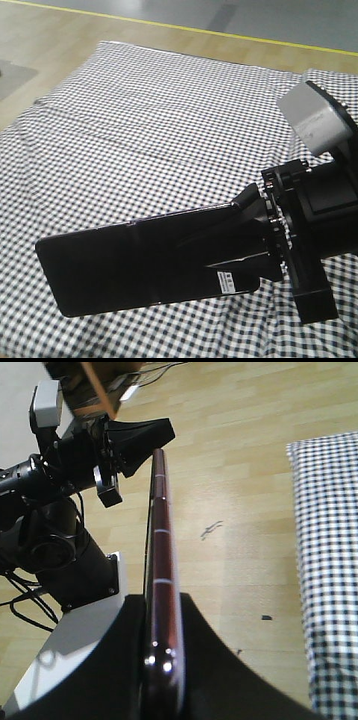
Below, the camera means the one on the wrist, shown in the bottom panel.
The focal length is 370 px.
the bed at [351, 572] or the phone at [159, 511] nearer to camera the phone
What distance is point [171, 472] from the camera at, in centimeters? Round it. 205 centimeters
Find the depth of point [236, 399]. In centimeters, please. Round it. 239 centimeters
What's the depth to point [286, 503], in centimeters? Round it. 166 centimeters
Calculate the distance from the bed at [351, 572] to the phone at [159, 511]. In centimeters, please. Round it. 72 centimeters
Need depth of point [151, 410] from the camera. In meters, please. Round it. 2.61 meters
